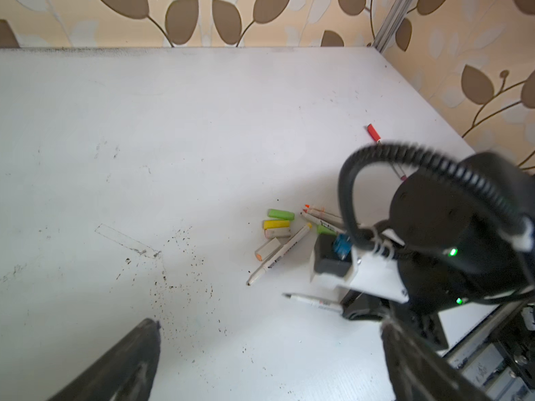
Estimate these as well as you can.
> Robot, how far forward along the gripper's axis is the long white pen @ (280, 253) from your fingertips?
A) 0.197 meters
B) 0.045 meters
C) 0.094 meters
A
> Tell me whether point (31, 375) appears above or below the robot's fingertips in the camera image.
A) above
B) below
B
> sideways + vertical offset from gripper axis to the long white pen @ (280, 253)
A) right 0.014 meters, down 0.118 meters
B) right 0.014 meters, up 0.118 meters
A
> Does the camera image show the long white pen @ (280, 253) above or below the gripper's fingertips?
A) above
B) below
A
